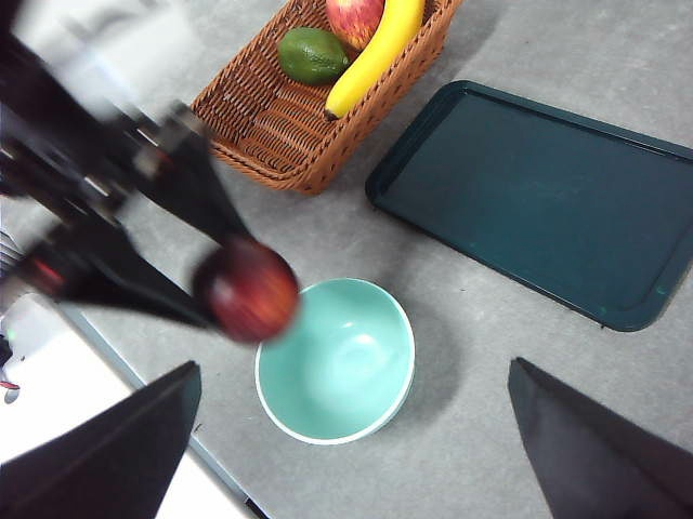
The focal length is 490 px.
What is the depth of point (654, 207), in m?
0.376
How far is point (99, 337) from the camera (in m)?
0.497
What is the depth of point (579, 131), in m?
0.428
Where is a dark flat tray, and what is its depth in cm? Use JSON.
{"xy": [541, 200], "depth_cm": 40.8}
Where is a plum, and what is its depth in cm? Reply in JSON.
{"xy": [246, 291], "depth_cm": 22.9}
